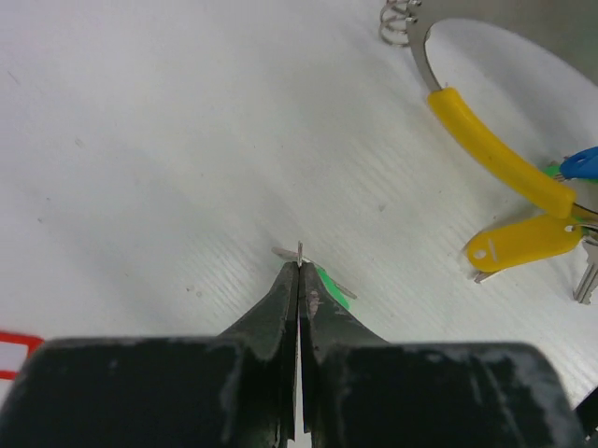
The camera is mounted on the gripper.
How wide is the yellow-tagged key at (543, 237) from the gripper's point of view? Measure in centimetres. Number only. 1.9
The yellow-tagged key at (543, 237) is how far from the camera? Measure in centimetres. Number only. 16.4
